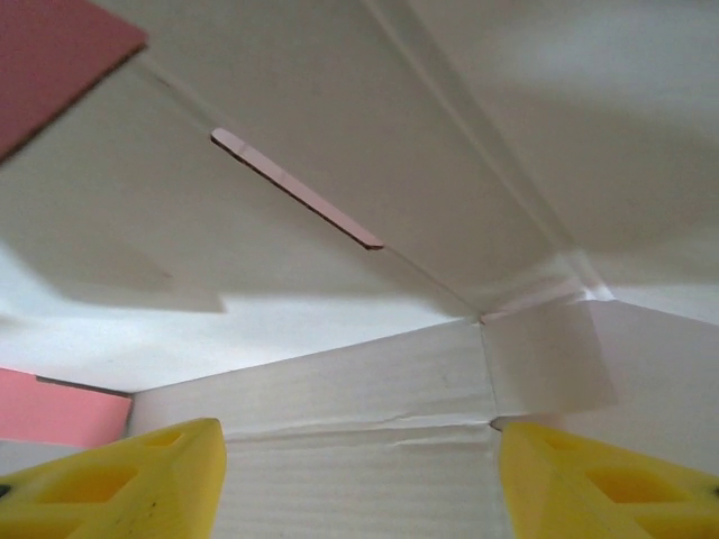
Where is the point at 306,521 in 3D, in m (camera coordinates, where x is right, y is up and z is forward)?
(-0.017, -0.079, 0.140)

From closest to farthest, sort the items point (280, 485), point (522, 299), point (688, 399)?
point (688, 399) < point (522, 299) < point (280, 485)

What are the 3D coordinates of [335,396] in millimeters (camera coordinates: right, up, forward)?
(-8, -41, 146)

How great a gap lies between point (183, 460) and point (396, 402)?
7.0cm

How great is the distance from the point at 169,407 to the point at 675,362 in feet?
0.64

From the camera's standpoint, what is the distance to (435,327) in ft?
0.42

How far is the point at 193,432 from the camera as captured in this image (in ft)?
0.27

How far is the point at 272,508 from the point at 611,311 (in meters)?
0.12

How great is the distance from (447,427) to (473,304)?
34 mm

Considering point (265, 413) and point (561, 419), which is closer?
point (561, 419)

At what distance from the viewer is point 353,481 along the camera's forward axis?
0.13m

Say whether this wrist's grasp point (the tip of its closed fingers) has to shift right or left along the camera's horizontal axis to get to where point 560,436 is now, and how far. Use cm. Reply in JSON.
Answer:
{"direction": "right", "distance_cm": 3.7}

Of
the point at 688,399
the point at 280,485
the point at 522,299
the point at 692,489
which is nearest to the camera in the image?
the point at 692,489

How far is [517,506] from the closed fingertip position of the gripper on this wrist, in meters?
0.03

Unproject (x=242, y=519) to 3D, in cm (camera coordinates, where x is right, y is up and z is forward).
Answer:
(-4.2, -8.9, 15.8)

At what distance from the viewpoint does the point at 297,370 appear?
0.16 metres

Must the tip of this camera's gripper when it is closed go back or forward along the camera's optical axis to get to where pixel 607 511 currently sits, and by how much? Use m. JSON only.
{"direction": "back", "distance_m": 0.035}

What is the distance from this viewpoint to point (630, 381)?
3.80 inches

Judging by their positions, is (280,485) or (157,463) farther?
(280,485)

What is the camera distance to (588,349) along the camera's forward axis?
0.339ft

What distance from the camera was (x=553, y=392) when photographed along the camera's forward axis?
106 mm

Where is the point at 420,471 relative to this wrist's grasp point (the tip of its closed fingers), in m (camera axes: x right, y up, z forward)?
(0.016, -0.018, 0.028)

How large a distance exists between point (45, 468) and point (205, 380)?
12.5 cm

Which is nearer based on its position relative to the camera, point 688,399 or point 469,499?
point 688,399

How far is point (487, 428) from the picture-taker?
113 mm

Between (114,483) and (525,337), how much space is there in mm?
94

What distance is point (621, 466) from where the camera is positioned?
7.1 cm
